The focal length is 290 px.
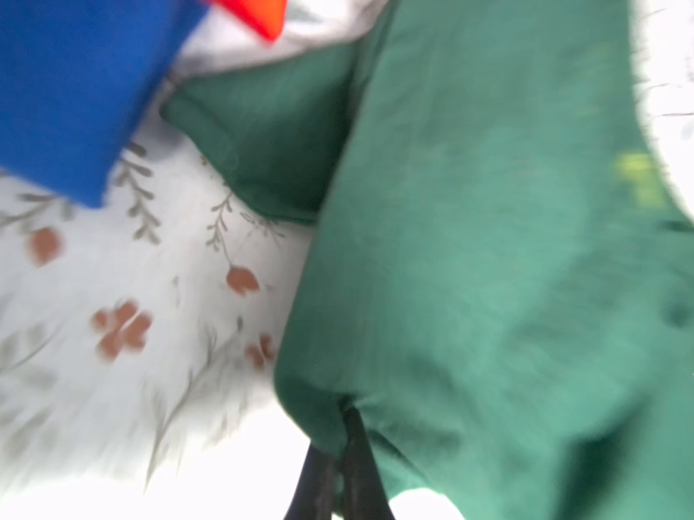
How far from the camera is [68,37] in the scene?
2.31 inches

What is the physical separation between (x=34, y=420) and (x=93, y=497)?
2.9 centimetres

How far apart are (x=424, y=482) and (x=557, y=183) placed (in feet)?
0.414

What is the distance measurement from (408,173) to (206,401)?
0.103m

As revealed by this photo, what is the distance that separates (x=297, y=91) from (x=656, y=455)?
0.754 ft

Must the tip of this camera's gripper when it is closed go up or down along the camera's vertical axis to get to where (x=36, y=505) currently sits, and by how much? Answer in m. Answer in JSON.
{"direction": "down", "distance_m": 0.017}

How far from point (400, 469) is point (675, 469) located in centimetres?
15.6

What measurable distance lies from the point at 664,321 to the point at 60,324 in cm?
25.8

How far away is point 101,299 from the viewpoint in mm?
89

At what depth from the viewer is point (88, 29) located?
0.061 m

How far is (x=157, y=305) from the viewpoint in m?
0.095

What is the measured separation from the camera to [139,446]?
0.093m

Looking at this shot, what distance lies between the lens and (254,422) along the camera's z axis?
0.354 feet

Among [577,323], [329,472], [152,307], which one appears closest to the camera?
[329,472]

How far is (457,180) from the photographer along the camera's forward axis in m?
0.103

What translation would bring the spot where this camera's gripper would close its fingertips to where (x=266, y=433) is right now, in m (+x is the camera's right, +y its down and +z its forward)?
(-0.026, 0.011, 0.016)

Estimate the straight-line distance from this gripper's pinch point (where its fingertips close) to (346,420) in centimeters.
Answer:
1.0

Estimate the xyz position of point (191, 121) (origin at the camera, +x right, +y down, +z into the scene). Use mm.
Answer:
(-51, -42, 93)

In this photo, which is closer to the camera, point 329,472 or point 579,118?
point 329,472

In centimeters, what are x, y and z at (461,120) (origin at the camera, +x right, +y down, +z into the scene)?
(3.9, -4.5, 10.3)

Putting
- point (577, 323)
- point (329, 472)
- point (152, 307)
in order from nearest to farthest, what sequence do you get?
point (329, 472)
point (152, 307)
point (577, 323)

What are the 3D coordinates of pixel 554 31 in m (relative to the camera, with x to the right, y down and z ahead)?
(0.085, -0.088, 0.123)

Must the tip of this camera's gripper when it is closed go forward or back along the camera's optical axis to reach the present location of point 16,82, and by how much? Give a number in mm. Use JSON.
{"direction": "back", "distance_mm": 40}

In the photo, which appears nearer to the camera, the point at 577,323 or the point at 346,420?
the point at 346,420

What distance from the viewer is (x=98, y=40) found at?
0.202 ft

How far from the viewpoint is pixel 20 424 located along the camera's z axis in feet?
0.266

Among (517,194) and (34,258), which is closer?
(34,258)
